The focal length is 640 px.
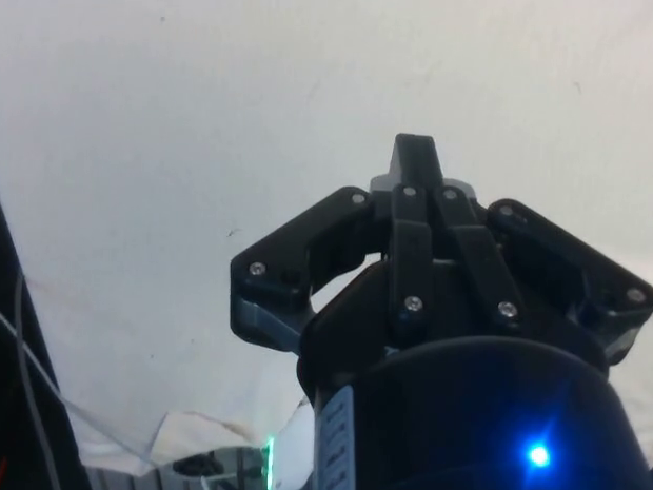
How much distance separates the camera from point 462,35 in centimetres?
53.7

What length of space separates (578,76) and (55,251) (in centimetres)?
53.0

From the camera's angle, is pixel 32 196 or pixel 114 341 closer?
pixel 32 196

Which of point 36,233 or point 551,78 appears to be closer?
point 551,78

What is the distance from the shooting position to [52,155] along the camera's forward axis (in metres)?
0.60

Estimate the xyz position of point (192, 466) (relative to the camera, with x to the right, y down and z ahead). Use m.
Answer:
(-0.181, 0.298, 0.865)

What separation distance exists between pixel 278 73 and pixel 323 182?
116mm

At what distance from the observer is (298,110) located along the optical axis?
574 mm

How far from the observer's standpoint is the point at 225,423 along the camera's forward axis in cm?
82.3

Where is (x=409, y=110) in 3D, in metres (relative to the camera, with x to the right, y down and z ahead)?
(0.074, -0.120, 0.575)

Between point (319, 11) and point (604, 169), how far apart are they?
0.31m

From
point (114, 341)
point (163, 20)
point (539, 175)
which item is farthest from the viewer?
point (114, 341)

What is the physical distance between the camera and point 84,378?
781 mm

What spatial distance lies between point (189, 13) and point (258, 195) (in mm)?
178

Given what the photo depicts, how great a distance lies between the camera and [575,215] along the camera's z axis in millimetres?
647

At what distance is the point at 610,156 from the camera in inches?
23.90

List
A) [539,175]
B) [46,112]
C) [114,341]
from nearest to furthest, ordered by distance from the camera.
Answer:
[46,112] < [539,175] < [114,341]

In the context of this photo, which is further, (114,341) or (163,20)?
(114,341)

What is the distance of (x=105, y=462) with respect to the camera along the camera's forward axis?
88.0 cm

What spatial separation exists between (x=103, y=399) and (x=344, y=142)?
46.4 centimetres

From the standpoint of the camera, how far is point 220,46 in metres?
0.54

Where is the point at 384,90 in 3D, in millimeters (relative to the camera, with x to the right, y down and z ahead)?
(51, -135, 563)

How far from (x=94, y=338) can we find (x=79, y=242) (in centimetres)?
13.8
